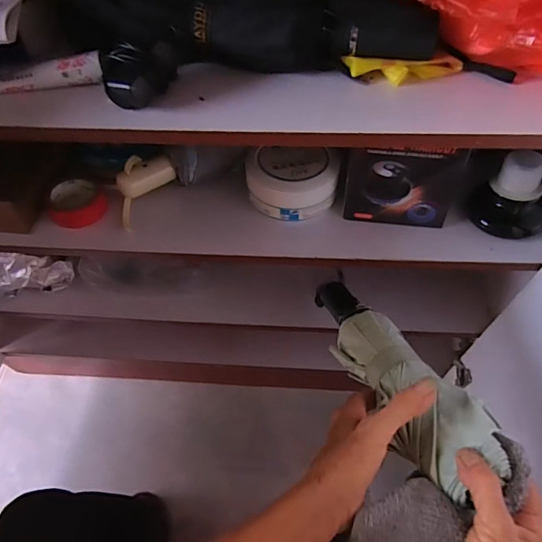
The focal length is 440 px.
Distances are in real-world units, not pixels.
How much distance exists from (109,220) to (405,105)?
32.9 cm

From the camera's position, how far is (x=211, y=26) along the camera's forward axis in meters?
0.350

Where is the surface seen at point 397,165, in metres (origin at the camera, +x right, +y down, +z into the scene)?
(0.123, -0.102, 0.430)

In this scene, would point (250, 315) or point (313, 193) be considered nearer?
point (313, 193)

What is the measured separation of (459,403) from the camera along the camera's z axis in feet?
1.161

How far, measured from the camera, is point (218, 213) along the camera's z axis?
511 mm

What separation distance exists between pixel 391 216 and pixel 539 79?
177 mm

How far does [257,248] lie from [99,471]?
553 mm

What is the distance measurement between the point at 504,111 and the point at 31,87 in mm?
394

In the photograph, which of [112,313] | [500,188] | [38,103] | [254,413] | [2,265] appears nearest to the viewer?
[38,103]

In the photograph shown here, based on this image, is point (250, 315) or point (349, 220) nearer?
point (349, 220)

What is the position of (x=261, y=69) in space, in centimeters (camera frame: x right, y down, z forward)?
(-0.7, -16.6, 36.6)

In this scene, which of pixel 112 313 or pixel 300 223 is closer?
pixel 300 223

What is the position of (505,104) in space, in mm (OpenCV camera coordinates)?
(196, -139, 370)

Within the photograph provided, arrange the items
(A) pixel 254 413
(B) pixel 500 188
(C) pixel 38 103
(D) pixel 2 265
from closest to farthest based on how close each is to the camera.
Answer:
(C) pixel 38 103 < (B) pixel 500 188 < (D) pixel 2 265 < (A) pixel 254 413

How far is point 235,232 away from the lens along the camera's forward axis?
498mm

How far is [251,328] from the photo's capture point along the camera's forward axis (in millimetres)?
697

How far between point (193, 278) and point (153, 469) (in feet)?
1.237

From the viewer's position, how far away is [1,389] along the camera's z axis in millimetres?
832

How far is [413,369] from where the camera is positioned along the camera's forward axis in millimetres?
390

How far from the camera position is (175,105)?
35.6 centimetres

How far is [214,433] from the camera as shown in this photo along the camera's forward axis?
2.613 ft

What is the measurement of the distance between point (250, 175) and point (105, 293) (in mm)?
305
